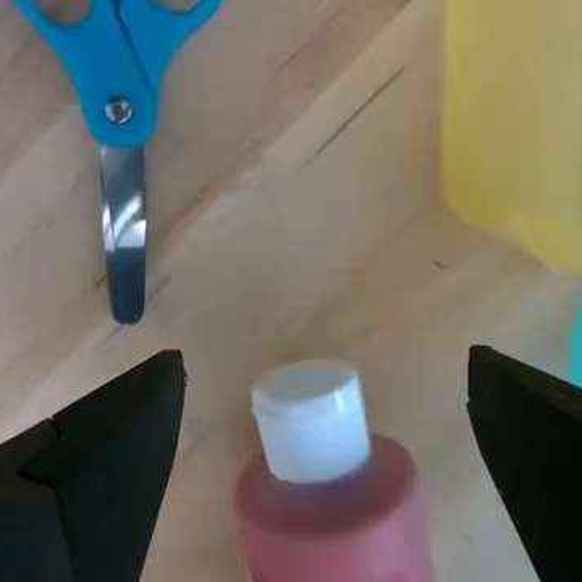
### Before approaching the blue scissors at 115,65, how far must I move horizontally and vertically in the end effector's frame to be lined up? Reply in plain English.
Shift 55 mm left and 62 mm up.

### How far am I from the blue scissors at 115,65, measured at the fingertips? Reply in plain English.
97 mm.

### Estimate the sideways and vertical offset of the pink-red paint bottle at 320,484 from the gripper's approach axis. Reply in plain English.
It's 2 mm left and 35 mm down.

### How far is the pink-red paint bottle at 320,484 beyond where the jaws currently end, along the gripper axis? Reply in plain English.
Close to 9 mm.

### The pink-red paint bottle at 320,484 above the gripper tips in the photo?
No.

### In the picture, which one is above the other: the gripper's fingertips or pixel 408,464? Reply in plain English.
The gripper's fingertips appear above pixel 408,464 in the picture.

